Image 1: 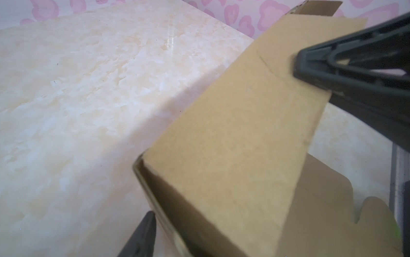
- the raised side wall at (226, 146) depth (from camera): 6 centimeters
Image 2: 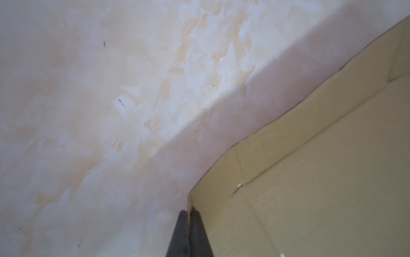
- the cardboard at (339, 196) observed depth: 14 centimeters
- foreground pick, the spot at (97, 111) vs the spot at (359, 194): the spot at (97, 111)
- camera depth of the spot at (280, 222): 13 centimeters
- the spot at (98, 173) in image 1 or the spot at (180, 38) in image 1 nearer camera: the spot at (98, 173) in image 1
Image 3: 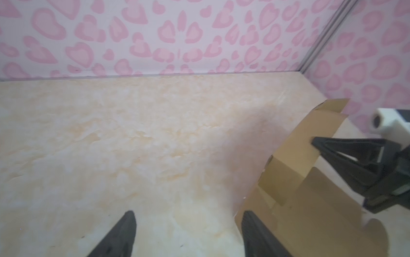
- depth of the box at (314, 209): 40 centimeters
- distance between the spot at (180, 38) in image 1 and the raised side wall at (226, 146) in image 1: 42 centimeters
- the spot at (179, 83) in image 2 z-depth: 12 centimeters
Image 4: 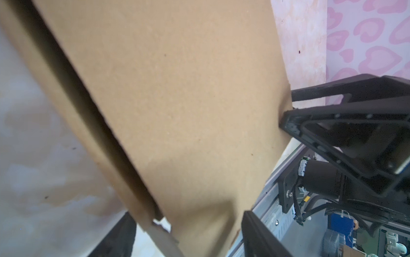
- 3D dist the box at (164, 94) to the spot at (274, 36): 11 centimeters
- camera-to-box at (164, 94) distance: 6 centimeters
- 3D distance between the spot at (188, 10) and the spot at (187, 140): 5 centimeters
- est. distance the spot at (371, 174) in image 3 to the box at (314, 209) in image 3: 21 centimeters
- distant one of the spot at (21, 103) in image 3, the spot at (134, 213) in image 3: the spot at (21, 103) in image 3
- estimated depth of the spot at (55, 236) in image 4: 8 centimeters
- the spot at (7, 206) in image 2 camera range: 10 centimeters
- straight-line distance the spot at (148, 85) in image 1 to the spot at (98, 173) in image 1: 16 centimeters
